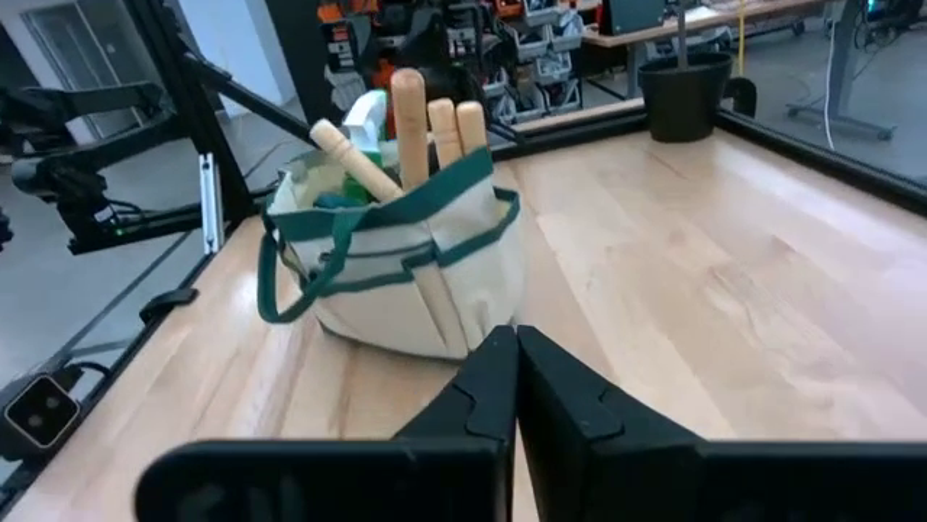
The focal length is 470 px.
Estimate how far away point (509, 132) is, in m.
0.735
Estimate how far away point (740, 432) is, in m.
0.259
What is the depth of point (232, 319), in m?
0.479
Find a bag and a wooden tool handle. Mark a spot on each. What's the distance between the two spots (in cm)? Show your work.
Bag: pixel (407, 266), depth ≈ 29.4 cm
Wooden tool handle: pixel (442, 118), depth ≈ 29.6 cm
Difference in the image plane ≈ 9.6 cm
Depth difference = 29.6 − 29.4 = 0.2 cm
Straight-line distance = √(difference in the image plane² + depth difference²) = √(9.6² + 0.2²) = 9.6 cm
